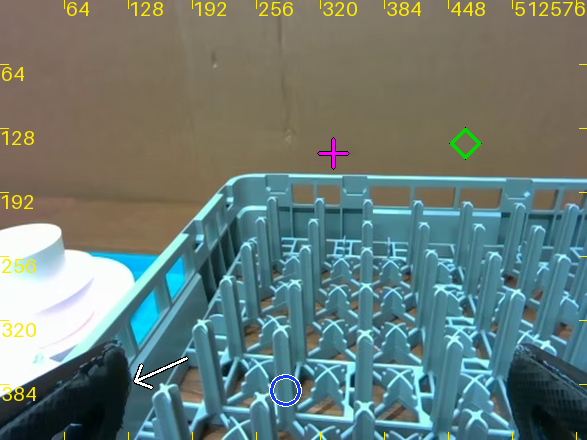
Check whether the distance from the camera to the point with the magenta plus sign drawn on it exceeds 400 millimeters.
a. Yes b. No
a.
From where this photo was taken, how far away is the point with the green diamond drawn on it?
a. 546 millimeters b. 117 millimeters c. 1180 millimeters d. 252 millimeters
a.
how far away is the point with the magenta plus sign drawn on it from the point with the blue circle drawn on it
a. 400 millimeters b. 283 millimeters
a.
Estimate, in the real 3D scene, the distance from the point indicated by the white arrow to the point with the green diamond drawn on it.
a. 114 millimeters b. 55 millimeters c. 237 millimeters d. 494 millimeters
d.
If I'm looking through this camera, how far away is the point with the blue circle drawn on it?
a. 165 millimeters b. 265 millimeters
b.
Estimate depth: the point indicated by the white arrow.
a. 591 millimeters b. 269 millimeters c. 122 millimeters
b.
